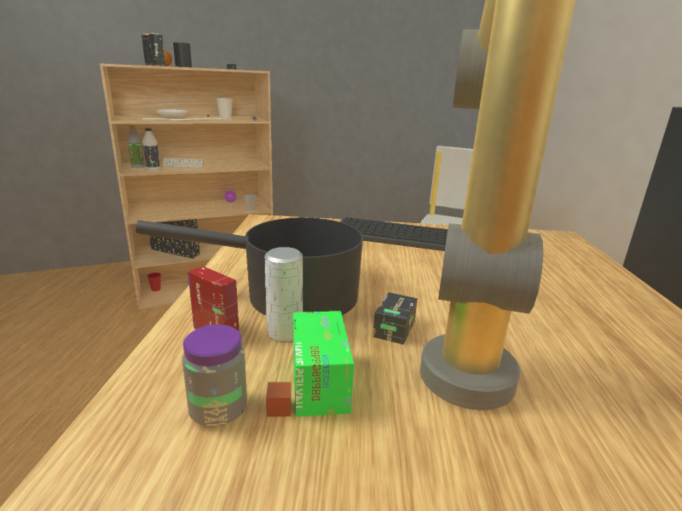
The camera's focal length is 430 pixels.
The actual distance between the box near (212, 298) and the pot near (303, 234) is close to twenty-seven centimetres.
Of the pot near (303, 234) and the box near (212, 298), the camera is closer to the box.
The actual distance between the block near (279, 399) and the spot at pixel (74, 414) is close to one hundred forty-eight centimetres.
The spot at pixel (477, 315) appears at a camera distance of fifty centimetres.
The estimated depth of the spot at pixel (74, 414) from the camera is one hundred fifty-eight centimetres.
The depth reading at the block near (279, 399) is forty-nine centimetres.
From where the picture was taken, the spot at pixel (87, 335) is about two hundred five centimetres away.
